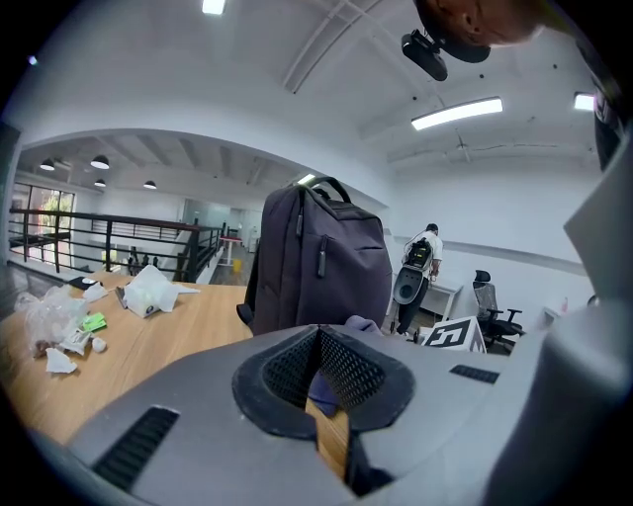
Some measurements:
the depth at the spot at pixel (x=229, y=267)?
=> About 3.599 m.
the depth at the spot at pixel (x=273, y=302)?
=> About 0.226 m.
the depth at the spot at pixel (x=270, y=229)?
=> About 0.235 m.
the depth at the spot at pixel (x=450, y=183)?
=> About 2.216 m.
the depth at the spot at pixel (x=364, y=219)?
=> About 0.378 m.
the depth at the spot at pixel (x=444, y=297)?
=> About 2.419 m.
